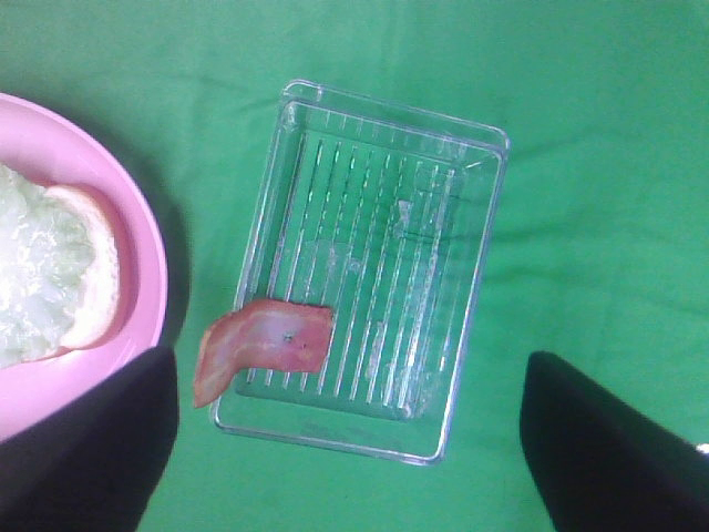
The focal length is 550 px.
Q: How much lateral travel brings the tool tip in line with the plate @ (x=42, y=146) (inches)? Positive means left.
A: 6.6
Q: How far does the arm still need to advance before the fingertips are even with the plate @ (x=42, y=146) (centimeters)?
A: 21.0
